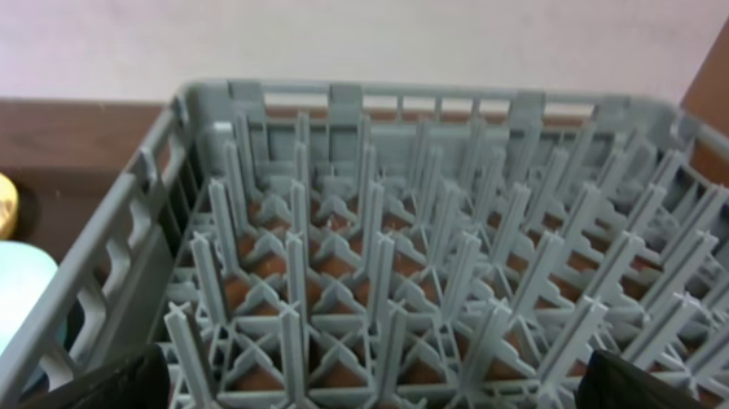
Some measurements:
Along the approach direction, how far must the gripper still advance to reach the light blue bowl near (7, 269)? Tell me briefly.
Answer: Roughly 6.7 inches.
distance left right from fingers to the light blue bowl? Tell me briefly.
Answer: 9.7 inches left.
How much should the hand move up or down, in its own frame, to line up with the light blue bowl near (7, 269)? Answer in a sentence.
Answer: Move 2.7 inches down.
